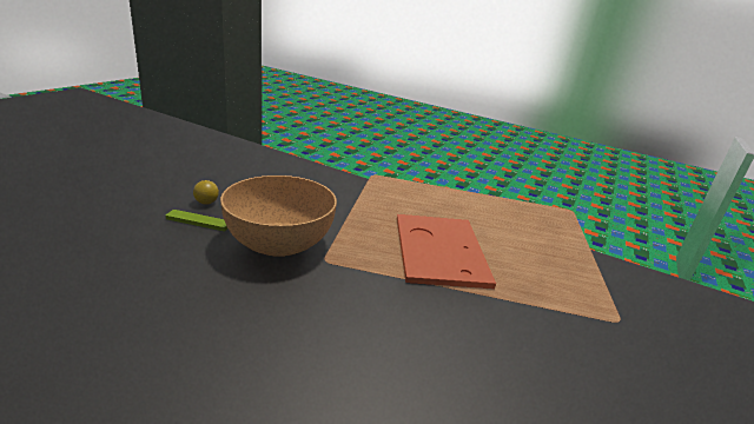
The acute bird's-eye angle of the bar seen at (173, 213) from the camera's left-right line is 12°.
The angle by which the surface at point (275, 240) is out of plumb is 13°.
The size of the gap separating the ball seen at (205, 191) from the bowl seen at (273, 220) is 83 mm.
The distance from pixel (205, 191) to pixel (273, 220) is 134 mm.
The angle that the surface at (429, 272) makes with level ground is 1°.
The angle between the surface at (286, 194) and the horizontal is 72°.
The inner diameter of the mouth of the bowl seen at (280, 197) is 168 mm.
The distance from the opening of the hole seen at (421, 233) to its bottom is 4 mm.
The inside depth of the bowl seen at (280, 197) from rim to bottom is 72 mm.
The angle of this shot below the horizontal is 27°.
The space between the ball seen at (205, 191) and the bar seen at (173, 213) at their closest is 36 mm.
